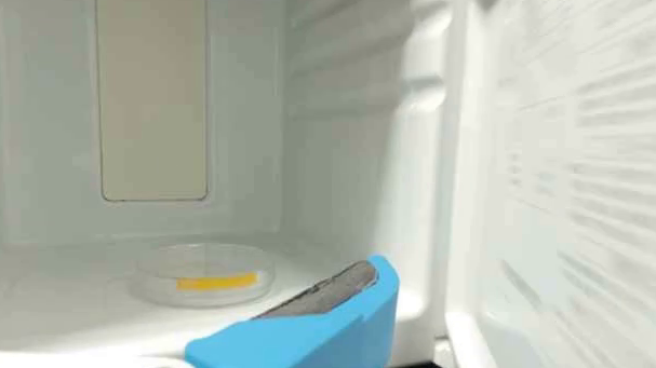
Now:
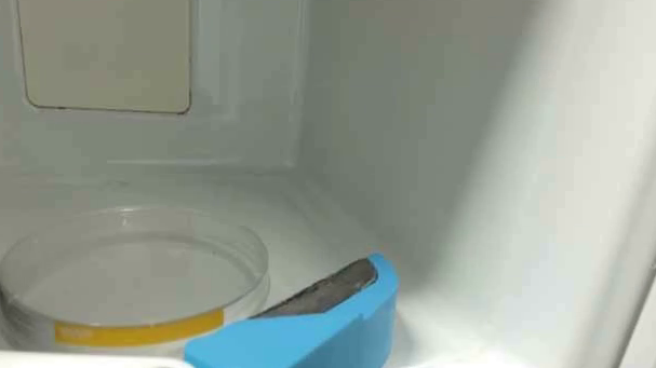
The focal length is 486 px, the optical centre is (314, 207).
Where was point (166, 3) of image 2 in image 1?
[193, 129]
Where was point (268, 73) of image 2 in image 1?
[260, 167]
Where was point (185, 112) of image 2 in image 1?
[206, 197]
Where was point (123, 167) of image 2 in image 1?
[164, 238]
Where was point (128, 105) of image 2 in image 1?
[168, 195]
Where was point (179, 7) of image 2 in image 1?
[202, 130]
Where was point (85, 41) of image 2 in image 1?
[142, 156]
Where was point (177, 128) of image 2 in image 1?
[201, 208]
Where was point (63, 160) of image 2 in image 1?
[123, 235]
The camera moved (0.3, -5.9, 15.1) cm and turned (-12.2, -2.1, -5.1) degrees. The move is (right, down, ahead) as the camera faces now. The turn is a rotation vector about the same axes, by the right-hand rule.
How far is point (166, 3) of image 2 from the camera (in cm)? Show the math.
In image 1: (193, 129)
Lens distortion: small
Corrected for the turn = (193, 129) rotated by (12.2, 2.1, 5.1) degrees = (217, 8)
Parallax in x = 217 − 166 = 51 px
Pixels from centre = 217 − 314 = -97 px
Depth = (focal length × move right − pixels from centre × move ahead) ÷ parallax = (486 × 0.3 − (-97) × 15.1) ÷ 51 = (145.8 − (-1464.7)) ÷ 51 = 1610.5 ÷ 51 = 31.6 cm
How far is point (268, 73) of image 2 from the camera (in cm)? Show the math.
In image 1: (260, 167)
Lens distortion: small
Corrected for the turn = (260, 167) rotated by (12.2, 2.1, 5.1) degrees = (285, 56)
Parallax in x = 285 − 268 = 17 px
Pixels from centre = 285 − 314 = -29 px
Depth = (focal length × move right − pixels from centre × move ahead) ÷ parallax = (486 × 0.3 − (-29) × 15.1) ÷ 17 = (145.8 − (-437.9)) ÷ 17 = 583.7 ÷ 17 = 34.3 cm
